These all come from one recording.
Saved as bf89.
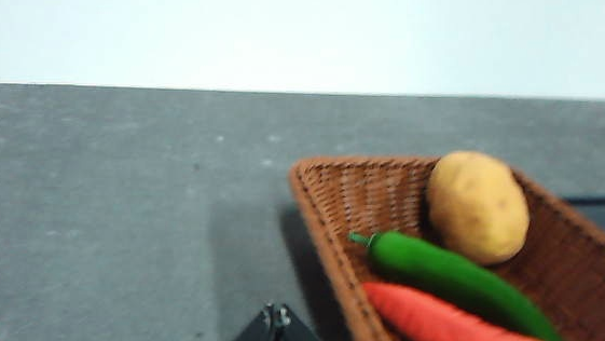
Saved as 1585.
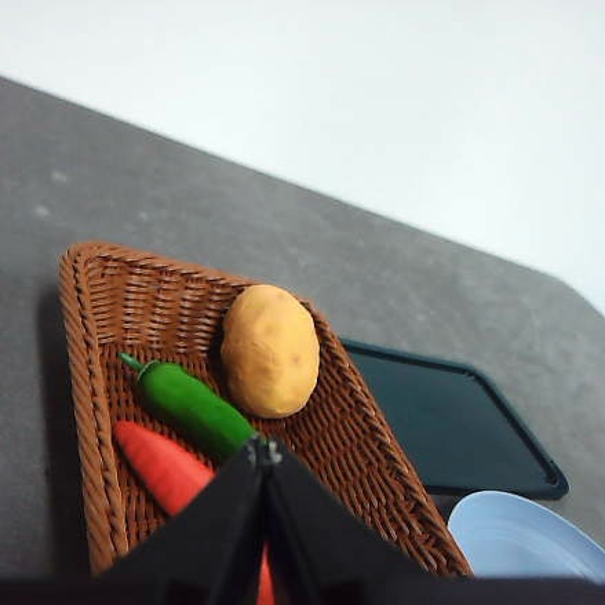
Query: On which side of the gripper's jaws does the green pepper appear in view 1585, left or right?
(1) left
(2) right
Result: 1
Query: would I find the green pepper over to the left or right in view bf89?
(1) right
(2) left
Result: 1
